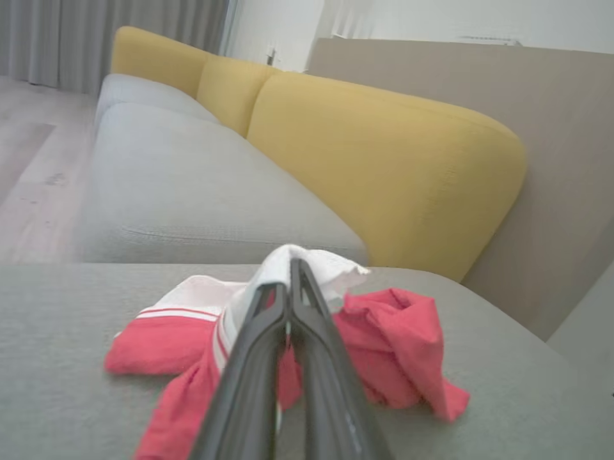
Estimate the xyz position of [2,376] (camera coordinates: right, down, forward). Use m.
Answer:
(-0.177, 0.085, 0.160)

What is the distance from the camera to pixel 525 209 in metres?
0.805

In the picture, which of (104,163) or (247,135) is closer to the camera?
(104,163)

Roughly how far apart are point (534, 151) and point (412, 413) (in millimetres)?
808

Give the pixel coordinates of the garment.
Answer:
(388, 338)

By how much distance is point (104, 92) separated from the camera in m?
1.594

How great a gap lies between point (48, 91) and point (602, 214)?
11.059ft

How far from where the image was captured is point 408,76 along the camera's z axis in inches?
45.47

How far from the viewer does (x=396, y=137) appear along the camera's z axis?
76.2 cm

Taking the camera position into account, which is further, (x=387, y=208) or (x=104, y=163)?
(x=387, y=208)

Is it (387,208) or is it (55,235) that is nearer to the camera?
(387,208)

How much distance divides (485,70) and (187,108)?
125.4 centimetres

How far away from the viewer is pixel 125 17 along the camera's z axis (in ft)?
8.721

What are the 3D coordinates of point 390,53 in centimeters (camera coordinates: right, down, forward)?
(31.9, -67.7, 124.0)

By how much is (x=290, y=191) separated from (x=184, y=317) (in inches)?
23.58

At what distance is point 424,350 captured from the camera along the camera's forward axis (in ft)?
0.577

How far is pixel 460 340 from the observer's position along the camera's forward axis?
386 mm

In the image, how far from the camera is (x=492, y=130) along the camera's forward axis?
26.75 inches
